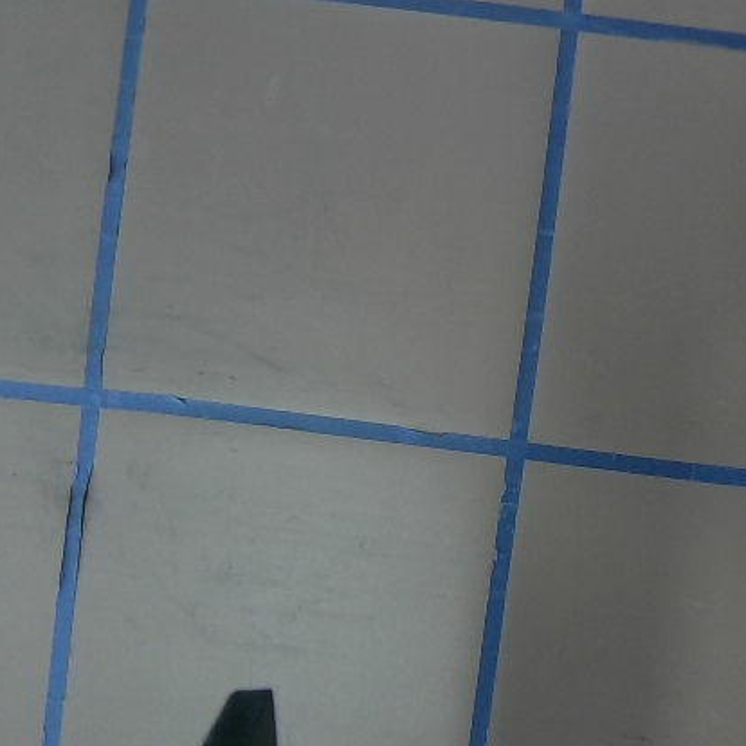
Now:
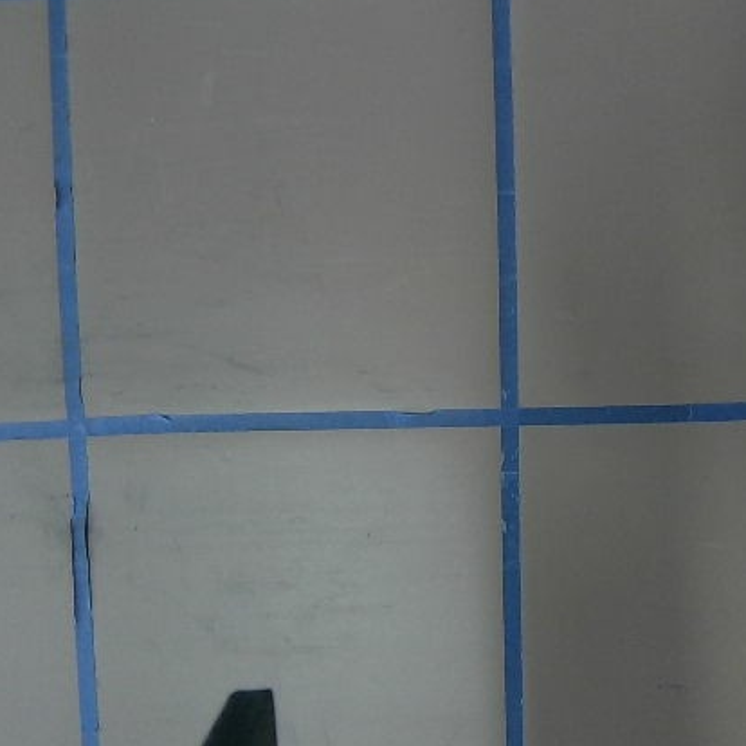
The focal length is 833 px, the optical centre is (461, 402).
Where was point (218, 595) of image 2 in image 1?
[205, 583]
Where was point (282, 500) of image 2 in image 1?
[282, 497]
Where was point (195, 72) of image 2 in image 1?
[263, 73]
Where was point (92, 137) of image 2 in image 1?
[154, 119]
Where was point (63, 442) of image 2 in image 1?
[76, 409]
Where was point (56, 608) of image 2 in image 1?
[42, 572]
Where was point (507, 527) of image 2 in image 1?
[498, 556]
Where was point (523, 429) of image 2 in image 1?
[528, 463]
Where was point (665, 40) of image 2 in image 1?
[719, 111]
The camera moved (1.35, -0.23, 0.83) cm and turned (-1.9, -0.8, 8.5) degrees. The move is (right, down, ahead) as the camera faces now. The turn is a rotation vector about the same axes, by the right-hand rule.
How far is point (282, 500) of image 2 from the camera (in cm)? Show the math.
In image 1: (282, 497)
Lens distortion: small
Without the rotation = (282, 497) rotated by (1.9, 0.8, -8.5) degrees = (309, 493)
Disparity in x = 309 - 282 = 27 px
Pixels from centre = 309 - 461 = -152 px
Depth = (focal length * move right - pixels from centre * move ahead) / disparity = (833 * 1.35 - (-152) * 0.83) / 27 = (1124.55 - (-126.16)) / 27 = 1250.71 / 27 = 46.3 cm
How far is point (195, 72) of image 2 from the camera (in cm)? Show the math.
In image 1: (263, 73)
Lens distortion: small
Without the rotation = (263, 73) rotated by (1.9, 0.8, -8.5) degrees = (224, 75)
Disparity in x = 224 - 195 = 29 px
Pixels from centre = 224 - 461 = -237 px
Depth = (focal length * move right - pixels from centre * move ahead) / disparity = (833 * 1.35 - (-237) * 0.83) / 29 = (1124.55 - (-196.71)) / 29 = 1321.26 / 29 = 45.6 cm
